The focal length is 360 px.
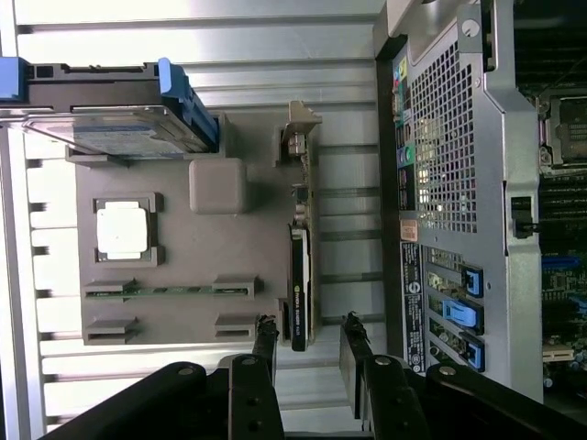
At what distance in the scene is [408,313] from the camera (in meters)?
0.322

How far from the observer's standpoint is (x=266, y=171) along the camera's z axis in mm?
328

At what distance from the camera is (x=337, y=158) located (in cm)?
33.4

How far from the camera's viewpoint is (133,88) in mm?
175

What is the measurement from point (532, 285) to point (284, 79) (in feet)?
0.847

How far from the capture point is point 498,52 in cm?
18.1

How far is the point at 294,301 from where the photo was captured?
0.256 metres

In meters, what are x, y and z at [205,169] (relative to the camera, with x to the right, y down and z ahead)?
(-0.045, -0.028, 0.186)

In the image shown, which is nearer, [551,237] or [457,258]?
[457,258]

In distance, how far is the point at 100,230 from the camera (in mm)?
307

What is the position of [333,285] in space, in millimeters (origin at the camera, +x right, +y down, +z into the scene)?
(38, 57, 338)

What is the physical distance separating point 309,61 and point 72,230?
10.52 inches

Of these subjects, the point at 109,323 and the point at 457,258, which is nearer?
the point at 457,258

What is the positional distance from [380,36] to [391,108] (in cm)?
6.1

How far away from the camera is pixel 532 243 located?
0.554 ft

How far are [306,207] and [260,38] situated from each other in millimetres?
178

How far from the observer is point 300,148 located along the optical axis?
0.819 feet

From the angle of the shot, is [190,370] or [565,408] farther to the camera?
[565,408]

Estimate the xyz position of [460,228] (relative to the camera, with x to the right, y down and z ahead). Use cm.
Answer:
(9.9, 0.3, 21.1)

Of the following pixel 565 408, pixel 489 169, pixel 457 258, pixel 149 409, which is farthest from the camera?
pixel 565 408

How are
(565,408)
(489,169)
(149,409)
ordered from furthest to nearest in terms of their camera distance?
(565,408) → (489,169) → (149,409)

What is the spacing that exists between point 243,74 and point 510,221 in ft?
0.842

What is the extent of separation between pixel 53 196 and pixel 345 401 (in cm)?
33.3
